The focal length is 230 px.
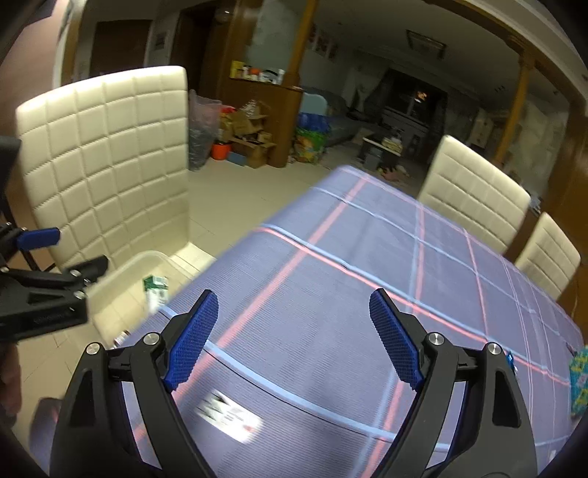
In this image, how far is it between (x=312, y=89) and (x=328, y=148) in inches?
52.04

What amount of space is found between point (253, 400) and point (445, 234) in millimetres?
482

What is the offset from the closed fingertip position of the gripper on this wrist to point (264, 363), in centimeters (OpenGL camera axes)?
(-2.5, -6.6, -3.2)

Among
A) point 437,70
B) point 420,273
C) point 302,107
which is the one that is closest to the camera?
point 420,273

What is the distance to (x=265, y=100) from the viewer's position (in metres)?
1.969

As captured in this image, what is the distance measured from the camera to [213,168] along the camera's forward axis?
2.035 meters

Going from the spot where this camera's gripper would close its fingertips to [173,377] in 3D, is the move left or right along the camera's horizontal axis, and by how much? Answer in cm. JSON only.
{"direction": "left", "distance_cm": 4.3}

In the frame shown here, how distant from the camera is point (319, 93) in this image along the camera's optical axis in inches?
145.29

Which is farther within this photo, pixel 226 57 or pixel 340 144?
pixel 340 144

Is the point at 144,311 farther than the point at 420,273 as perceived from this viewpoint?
Yes

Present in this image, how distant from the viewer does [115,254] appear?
39.5cm

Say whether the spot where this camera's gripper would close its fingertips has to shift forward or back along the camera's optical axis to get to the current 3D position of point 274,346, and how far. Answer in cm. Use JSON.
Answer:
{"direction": "forward", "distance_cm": 4.6}

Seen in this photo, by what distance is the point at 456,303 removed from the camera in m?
0.260

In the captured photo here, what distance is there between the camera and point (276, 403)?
13.7cm

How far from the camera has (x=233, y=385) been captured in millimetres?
141

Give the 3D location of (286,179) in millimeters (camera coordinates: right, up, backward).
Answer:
(-73, 543, -2150)

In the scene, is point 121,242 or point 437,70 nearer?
point 121,242

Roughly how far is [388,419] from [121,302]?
23.39 inches

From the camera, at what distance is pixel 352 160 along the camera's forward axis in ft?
10.391

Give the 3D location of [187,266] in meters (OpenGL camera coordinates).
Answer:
(-0.298, -0.084, -0.588)

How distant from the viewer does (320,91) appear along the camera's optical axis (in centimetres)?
374.0

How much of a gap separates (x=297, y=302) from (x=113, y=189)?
1.358 ft

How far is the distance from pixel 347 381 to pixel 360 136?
459.3 centimetres

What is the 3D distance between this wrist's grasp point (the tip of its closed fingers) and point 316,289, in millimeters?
110

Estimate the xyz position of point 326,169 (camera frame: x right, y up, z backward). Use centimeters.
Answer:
(39.2, 79.7, -260.8)

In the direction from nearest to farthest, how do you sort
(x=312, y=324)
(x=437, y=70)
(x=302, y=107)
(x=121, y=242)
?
(x=312, y=324), (x=121, y=242), (x=302, y=107), (x=437, y=70)

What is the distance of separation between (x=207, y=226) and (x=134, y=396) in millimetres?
1394
